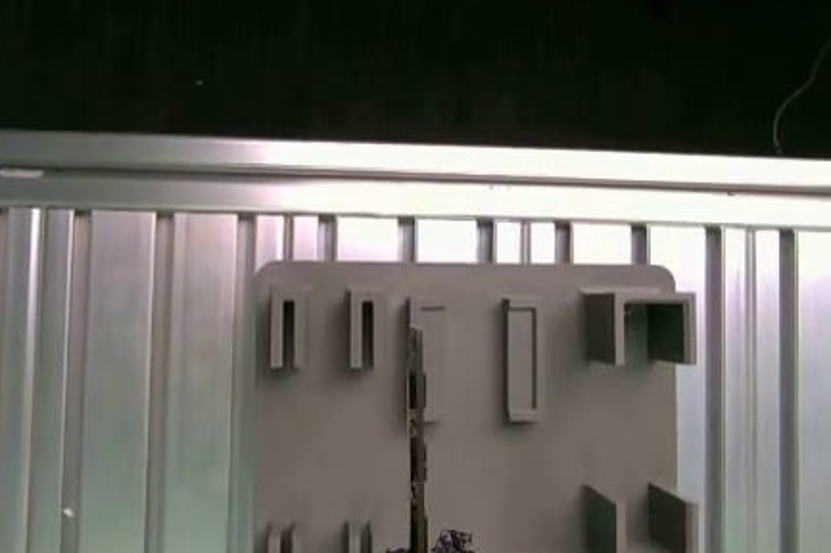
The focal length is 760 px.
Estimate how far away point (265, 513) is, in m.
0.361
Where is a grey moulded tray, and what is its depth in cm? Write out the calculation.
Position in the image: (551, 386)
Opposite edges: (257, 459), (675, 452)
Size in pixels = sqrt((675 - 257)^2 + (459 - 452)^2) = 418 px
Actual size ≈ 20.5 cm
Distance from the camera = focal length * actual size / size in pixels = 760 * 20.5 / 418 = 37.3 cm
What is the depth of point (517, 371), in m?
0.363
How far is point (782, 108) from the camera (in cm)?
122.5
